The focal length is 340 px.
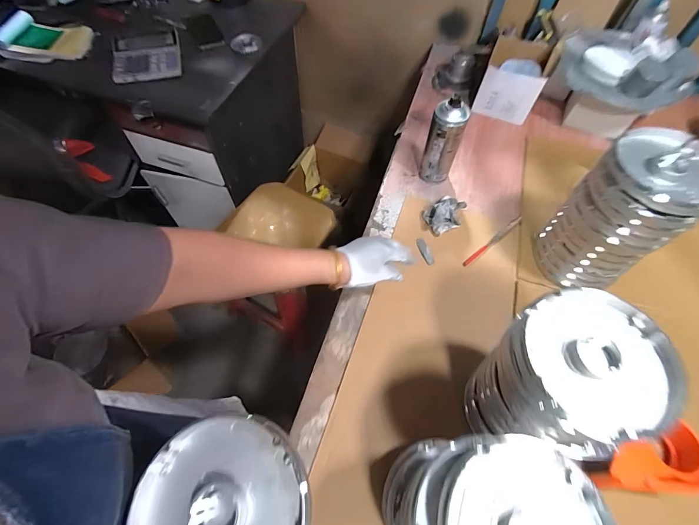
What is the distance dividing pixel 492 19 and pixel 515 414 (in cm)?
94.0

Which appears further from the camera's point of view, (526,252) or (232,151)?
(232,151)

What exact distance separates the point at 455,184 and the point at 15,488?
718 mm

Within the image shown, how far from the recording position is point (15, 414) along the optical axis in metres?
0.180

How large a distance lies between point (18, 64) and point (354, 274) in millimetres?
1014

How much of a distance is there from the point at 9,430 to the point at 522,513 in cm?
36.4

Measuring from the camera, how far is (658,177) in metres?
0.440

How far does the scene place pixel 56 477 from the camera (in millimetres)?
185

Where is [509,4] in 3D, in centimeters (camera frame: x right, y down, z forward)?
(41.8, -67.3, 89.2)

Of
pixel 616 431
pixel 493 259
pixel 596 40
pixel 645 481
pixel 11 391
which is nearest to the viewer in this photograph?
pixel 11 391

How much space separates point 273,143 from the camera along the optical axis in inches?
55.08

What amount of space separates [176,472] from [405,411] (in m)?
0.318

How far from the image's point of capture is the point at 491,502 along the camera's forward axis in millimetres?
293

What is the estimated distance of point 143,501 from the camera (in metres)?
0.272

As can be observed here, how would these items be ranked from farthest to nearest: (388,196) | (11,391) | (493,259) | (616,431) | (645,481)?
(388,196) → (493,259) → (645,481) → (616,431) → (11,391)

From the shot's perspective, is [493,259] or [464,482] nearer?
[464,482]

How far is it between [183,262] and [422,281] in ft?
1.288

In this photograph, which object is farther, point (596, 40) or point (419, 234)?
point (596, 40)

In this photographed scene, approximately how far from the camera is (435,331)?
1.840 ft

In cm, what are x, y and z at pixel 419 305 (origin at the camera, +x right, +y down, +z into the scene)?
(12.0, 7.3, 58.3)

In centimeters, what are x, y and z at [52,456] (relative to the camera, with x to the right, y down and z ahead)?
(-16.3, 10.6, 18.8)

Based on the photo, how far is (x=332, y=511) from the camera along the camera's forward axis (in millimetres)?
441

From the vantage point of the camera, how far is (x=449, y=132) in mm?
608
